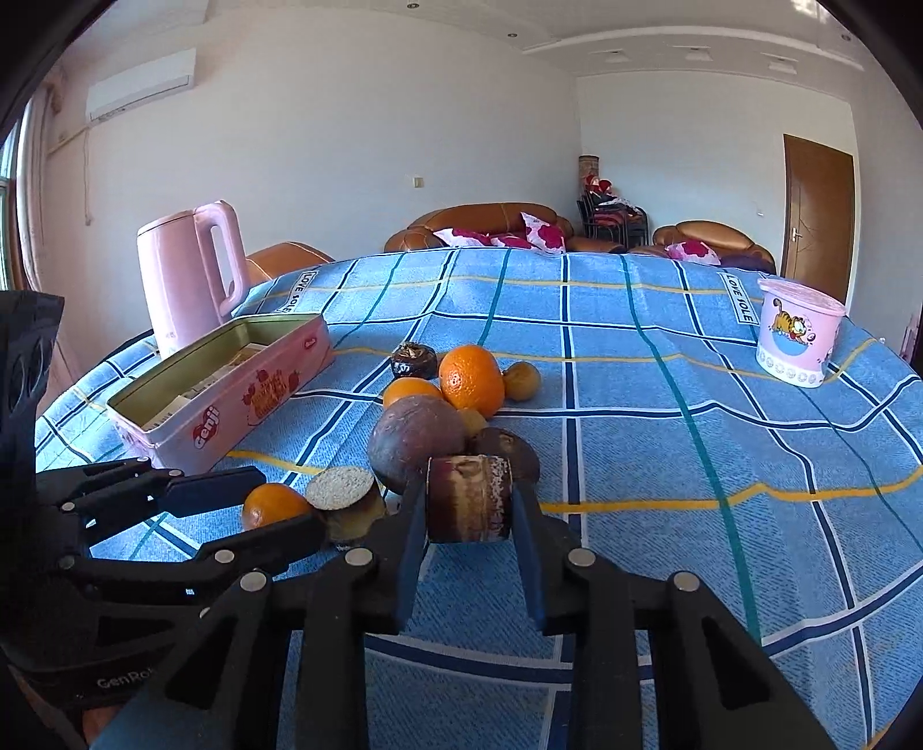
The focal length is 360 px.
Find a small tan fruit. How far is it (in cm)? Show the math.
Position in the image: (520, 378)
Endpoints: (519, 362), (525, 400)
Size in pixels = sqrt((525 - 519)^2 + (400 - 362)^2) = 38 px
Physical size ≈ 2.6 cm
Distance = focal length * physical size / size in pixels = 360 * 2.6 / 38 = 24.6 cm
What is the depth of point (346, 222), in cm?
225.9
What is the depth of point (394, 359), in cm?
27.8
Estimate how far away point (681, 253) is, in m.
2.644
